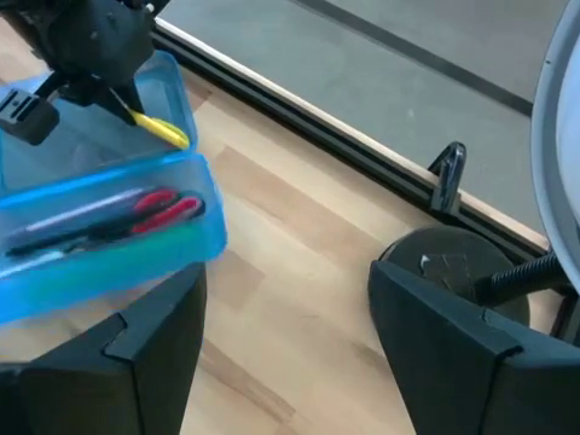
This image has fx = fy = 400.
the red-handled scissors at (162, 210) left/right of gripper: left
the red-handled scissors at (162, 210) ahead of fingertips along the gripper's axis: 24.7 centimeters
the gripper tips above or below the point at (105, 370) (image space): above
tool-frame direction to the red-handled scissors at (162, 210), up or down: down
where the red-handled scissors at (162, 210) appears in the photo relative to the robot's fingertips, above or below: above
